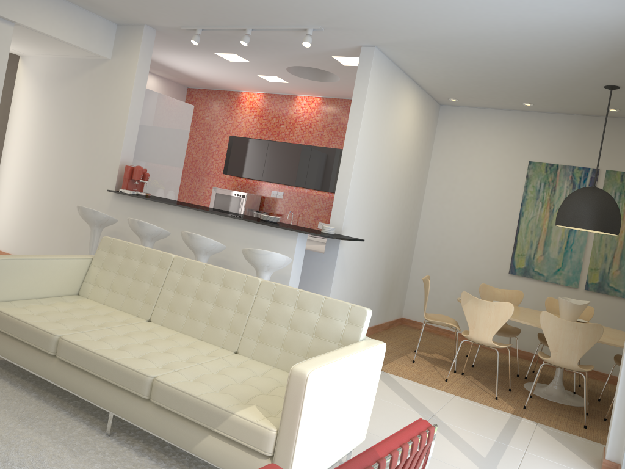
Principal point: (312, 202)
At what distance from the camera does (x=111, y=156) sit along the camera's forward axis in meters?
6.41

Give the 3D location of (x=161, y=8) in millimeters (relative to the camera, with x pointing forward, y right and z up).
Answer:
(5621, -1571, 2020)

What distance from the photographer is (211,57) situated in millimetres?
7380

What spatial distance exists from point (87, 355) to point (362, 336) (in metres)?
1.57

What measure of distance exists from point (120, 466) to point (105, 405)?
0.38 meters

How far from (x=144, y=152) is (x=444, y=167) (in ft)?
13.4

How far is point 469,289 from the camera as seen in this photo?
24.1 feet

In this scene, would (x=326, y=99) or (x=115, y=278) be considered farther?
(x=326, y=99)

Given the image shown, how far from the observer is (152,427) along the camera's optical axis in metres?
2.80

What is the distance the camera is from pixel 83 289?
421 cm

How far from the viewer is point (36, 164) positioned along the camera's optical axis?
7.09 meters

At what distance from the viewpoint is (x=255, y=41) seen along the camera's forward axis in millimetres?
6216

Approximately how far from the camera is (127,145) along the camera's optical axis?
252 inches

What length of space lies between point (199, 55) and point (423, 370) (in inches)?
196

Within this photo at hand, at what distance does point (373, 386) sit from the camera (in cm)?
317

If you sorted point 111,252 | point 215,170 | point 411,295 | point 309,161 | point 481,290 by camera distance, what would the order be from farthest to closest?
1. point 215,170
2. point 309,161
3. point 411,295
4. point 481,290
5. point 111,252

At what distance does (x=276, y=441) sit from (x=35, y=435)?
53.6 inches

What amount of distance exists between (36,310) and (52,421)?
2.86 ft

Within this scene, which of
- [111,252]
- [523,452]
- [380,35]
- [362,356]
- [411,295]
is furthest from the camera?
[411,295]

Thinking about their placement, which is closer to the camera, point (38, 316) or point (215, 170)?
point (38, 316)

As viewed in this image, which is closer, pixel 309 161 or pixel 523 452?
pixel 523 452

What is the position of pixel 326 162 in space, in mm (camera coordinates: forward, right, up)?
(8155, 216, 601)

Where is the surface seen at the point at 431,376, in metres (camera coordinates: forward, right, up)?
(5.38, 1.18, -1.73)
